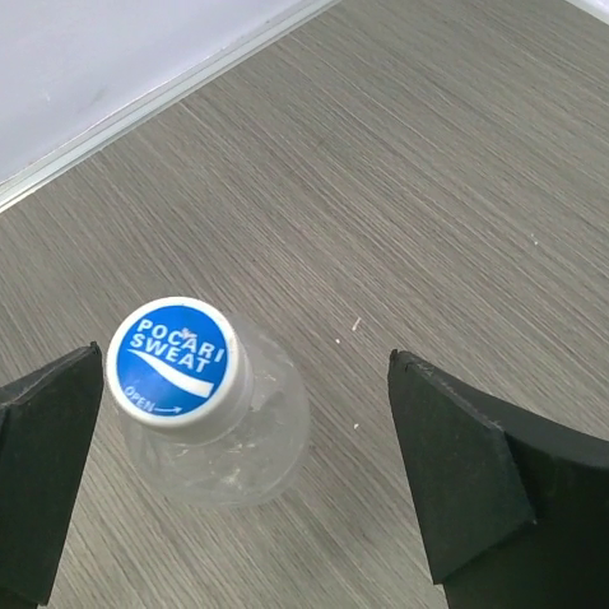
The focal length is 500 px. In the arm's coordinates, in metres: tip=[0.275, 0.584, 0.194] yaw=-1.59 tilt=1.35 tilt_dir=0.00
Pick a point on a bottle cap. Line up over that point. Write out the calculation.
Bottle cap: at (176, 361)
Where the gripper would land: (261, 462)
Error right in the picture ≈ -0.010 m
Error up in the picture ≈ -0.016 m (measured parallel to the ground, though from here the point appears above the landing spot)
Picture right, in the arm's axes = (cos(yaw), sin(yaw)) = (cos(-1.59), sin(-1.59)) = (-0.019, -1.000)
Picture up, in the arm's axes = (-sin(yaw), cos(yaw)) = (1.000, -0.019)
Move = error right × picture right + error up × picture up = -0.010 × (-0.019, -1.000) + (-0.016) × (1.000, -0.019) = (-0.016, 0.010) m
Goal = tip + move = (0.275, 0.584) + (-0.016, 0.010) = (0.259, 0.594) m
Distance to move = √((-0.016)² + 0.010²) = 0.019 m
Lined up already (within 0.02 m)? 0.019 < 0.02, so yes
